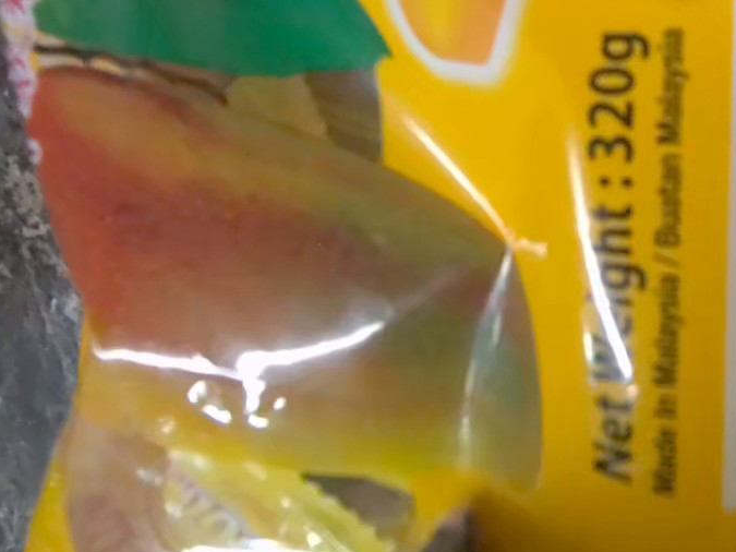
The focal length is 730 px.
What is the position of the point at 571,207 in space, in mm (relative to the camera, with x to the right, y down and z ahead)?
(19, -6, 69)

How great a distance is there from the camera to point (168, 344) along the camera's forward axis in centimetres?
10.5

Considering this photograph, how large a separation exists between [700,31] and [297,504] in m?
0.071

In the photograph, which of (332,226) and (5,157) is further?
(5,157)

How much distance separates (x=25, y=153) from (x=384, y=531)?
183 millimetres

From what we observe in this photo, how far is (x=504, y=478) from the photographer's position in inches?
3.19

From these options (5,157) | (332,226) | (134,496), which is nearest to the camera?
(332,226)

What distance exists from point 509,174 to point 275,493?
0.050 meters

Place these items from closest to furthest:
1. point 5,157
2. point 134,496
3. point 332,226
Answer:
point 332,226, point 134,496, point 5,157

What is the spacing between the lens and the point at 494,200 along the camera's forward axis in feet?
0.248

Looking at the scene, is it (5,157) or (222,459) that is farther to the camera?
(5,157)

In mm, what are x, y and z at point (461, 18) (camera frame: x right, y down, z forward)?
(9, -25, 74)

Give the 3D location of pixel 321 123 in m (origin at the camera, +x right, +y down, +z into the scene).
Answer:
(-0.005, -0.016, 0.088)

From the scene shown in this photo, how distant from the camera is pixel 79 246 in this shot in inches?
4.36

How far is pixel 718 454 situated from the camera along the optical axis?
0.218 feet

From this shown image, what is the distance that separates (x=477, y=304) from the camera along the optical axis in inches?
3.14

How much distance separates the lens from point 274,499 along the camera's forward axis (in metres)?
0.103

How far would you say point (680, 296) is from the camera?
0.212 feet

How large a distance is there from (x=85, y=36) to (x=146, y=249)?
26 millimetres

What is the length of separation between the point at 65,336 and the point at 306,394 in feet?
0.502

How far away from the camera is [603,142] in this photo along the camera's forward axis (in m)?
0.066
